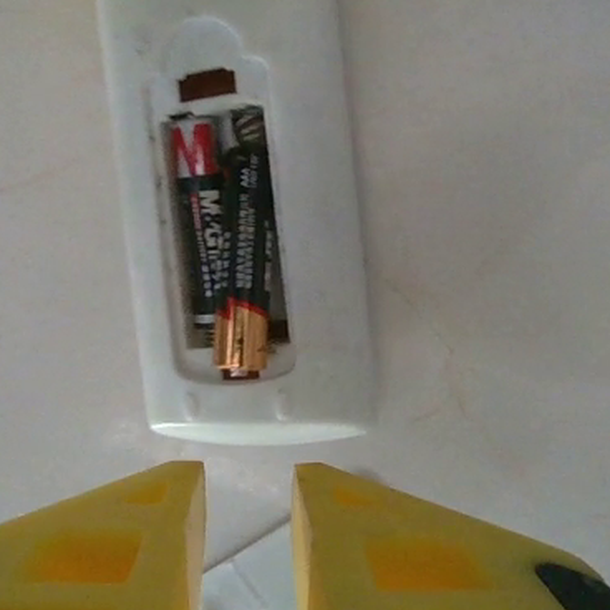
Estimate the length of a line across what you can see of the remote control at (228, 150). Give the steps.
Real size ≈ 4.8 cm
Edges: (118, 162), (352, 138)
Apparent size = √((352 - 118)² + (162 - 138)²) = 235 px
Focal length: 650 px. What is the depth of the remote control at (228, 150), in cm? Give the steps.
Distance from the camera = focal length × real size / apparent size = 650 × 4.8 / 235 = 13.3 cm
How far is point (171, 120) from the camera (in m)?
0.130
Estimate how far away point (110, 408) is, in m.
0.163
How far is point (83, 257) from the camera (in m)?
0.160
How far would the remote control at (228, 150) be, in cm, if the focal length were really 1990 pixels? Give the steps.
Distance from the camera = focal length × real size / apparent size = 1990 × 4.8 / 235 = 40.6 cm
